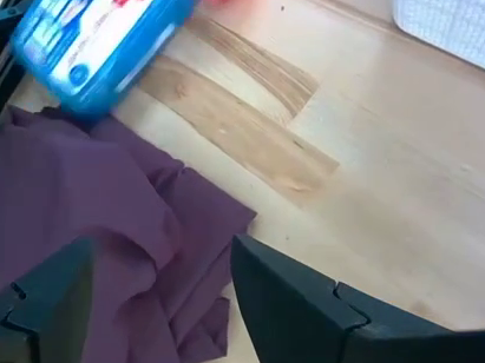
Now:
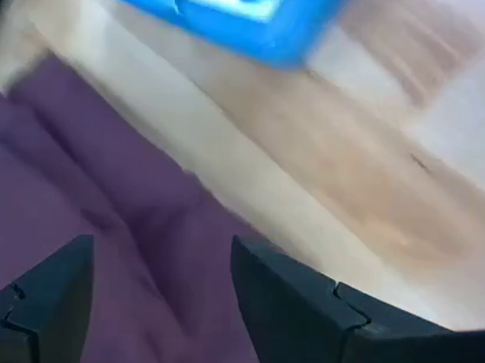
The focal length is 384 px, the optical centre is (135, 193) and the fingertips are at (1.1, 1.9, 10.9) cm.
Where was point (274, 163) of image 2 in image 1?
[222, 151]
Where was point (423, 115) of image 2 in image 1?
[295, 119]
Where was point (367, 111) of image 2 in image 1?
[268, 118]
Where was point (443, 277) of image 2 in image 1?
[317, 203]
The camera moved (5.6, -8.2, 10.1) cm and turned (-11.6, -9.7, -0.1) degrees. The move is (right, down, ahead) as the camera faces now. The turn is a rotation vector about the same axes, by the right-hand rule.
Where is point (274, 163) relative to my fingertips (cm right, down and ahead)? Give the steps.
In image 1: (222, 151)
Lens distortion: small
Corrected for the turn = (222, 151) rotated by (11.6, 9.7, 0.1) degrees = (300, 65)
Disparity in y = 65 - 163 = -98 px
Pixels from centre = 65 - 193 = -128 px
Depth = (focal length * move down - pixels from centre * move ahead) / disparity = (384 * (-8.2) - (-128) * 10.1) / (-98) = (-3148.8 - (-1292.8)) / (-98) = -1856 / (-98) = 18.9 cm
Right of the camera = (x - centre x) * depth / focal length = (274 - 135) * 18.9 / 384 = 6.8 cm
Down from the camera = (y - centre y) * depth / focal length = (163 - 193) * 18.9 / 384 = -1.5 cm
From the fingertips = (right, down, depth) - fingertips = (6.8, -1.5, 18.9) - (1.1, 1.9, 10.9) = (5.7, -3.4, 8.0) cm
Is that point where the fingertips would close? no
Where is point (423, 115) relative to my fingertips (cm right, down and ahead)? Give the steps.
In image 1: (295, 119)
Lens distortion: small
Corrected for the turn = (295, 119) rotated by (11.6, 9.7, 0.1) degrees = (393, 22)
Disparity in y = 22 - 115 = -93 px
Pixels from centre = 22 - 193 = -171 px
Depth = (focal length * move down - pixels from centre * move ahead) / disparity = (384 * (-8.2) - (-171) * 10.1) / (-93) = (-3148.8 - (-1727.1)) / (-93) = -1421.7 / (-93) = 15.3 cm
Right of the camera: about 11.6 cm
Down from the camera: about -3.2 cm
From the fingertips = (right, down, depth) - fingertips = (11.6, -3.2, 15.3) - (1.1, 1.9, 10.9) = (10.5, -5.1, 4.4) cm
Is that point where the fingertips would close? no
